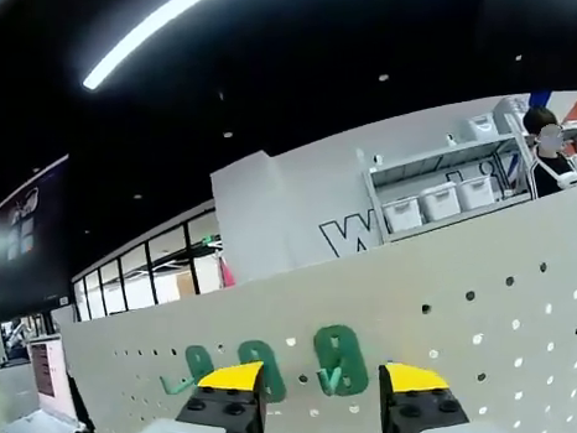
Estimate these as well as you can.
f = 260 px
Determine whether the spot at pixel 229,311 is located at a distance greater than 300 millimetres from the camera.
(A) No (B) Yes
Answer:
A
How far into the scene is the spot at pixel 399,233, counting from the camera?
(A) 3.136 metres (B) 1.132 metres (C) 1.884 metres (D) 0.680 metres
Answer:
C
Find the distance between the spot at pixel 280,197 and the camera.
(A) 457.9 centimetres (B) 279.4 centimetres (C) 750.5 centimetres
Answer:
B
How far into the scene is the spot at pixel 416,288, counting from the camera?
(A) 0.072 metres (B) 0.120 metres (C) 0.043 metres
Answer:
B
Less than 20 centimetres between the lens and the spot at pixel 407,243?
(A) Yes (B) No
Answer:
A
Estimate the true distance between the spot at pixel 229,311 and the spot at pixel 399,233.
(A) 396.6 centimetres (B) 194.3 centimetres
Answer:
B
